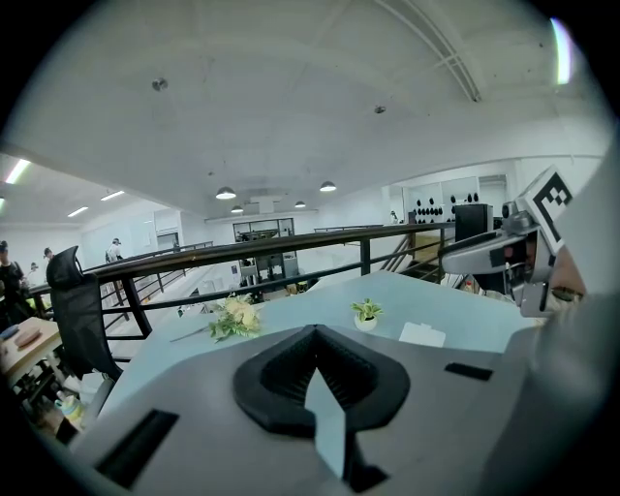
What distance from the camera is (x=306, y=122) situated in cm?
262.3

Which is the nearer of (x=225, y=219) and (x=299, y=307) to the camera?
(x=299, y=307)

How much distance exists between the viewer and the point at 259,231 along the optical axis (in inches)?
243.78

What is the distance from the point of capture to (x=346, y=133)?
3053mm

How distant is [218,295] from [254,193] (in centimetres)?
585.9

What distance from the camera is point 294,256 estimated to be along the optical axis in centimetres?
790.3

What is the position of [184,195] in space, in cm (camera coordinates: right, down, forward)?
(-373.8, -163.7, 330.4)

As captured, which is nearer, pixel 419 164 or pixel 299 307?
pixel 299 307

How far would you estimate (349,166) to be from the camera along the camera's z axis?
422.5 cm

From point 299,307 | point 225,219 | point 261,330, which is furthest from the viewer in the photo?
point 225,219

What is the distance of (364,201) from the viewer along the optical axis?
4.76 m

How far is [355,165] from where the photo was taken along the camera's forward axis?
158.71 inches

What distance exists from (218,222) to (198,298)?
614.8cm

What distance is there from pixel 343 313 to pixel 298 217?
250.87 inches

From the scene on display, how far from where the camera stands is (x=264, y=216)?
6122 mm

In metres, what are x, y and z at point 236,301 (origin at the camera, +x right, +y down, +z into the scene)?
(-0.246, 0.165, 0.430)

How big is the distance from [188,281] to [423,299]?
444.0 cm

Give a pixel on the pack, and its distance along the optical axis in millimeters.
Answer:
(421,334), 229 millimeters
